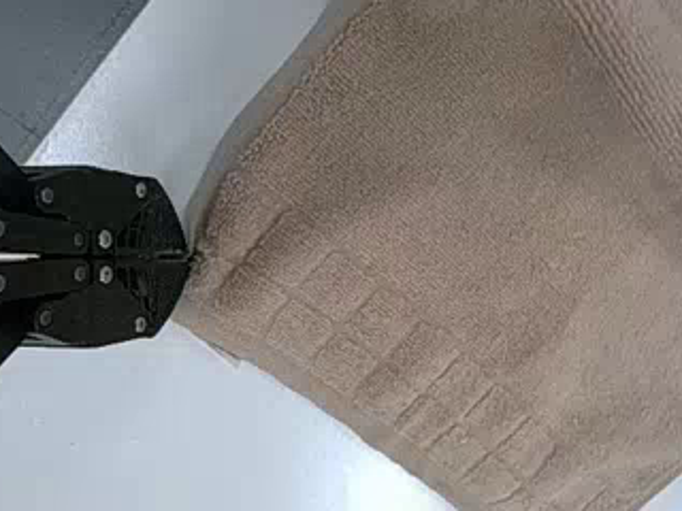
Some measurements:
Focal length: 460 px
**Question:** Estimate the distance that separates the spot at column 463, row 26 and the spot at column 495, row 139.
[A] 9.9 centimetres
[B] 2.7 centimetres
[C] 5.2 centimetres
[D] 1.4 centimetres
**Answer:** [C] 5.2 centimetres

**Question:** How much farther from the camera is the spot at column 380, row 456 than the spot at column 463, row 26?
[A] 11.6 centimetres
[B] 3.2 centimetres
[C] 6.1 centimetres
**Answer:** [C] 6.1 centimetres

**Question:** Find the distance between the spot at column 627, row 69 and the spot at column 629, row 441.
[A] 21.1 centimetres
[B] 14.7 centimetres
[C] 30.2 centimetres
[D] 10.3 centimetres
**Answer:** [A] 21.1 centimetres

